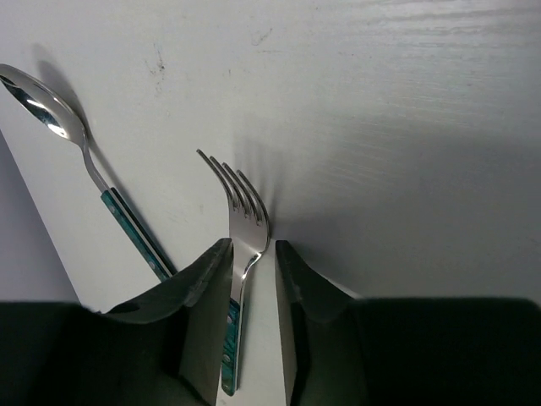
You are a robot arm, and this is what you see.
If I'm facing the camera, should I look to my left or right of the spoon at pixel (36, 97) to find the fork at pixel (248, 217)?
Left.

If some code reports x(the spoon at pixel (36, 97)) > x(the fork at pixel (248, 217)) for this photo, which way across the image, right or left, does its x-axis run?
Left.

